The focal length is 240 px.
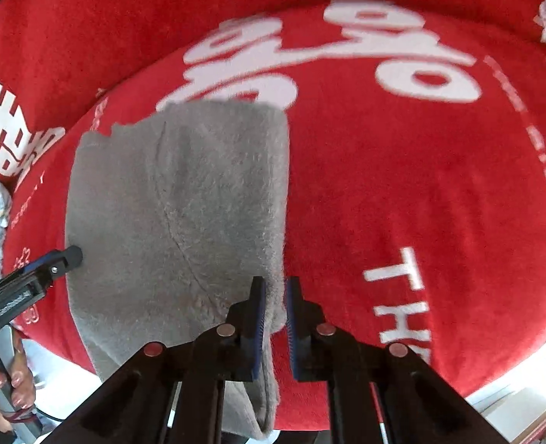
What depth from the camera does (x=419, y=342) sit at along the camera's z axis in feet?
0.441

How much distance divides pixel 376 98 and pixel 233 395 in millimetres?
247

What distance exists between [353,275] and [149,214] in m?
0.145

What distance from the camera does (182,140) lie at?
5.54 inches

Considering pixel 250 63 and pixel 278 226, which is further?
pixel 250 63

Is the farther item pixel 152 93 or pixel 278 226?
pixel 152 93

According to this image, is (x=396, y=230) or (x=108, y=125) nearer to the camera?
(x=396, y=230)

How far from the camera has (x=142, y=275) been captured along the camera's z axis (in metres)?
0.140

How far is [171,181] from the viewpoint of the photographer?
5.52 inches

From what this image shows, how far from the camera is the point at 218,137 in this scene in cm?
13.5

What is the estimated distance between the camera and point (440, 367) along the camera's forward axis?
0.126 metres

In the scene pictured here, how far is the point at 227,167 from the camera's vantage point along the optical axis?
0.133 m

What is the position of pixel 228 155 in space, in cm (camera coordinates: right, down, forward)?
(-2.6, -3.9, 13.4)

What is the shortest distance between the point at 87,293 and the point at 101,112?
321 millimetres

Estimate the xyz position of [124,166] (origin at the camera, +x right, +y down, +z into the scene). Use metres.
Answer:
(-0.120, -0.045, 0.162)

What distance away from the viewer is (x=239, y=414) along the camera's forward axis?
0.110 meters

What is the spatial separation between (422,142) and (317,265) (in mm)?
131

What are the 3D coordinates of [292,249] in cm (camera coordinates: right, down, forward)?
(1.4, 2.0, 16.8)

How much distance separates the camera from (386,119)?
0.552 feet

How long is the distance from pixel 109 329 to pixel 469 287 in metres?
0.275

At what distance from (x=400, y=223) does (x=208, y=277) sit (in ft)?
0.434
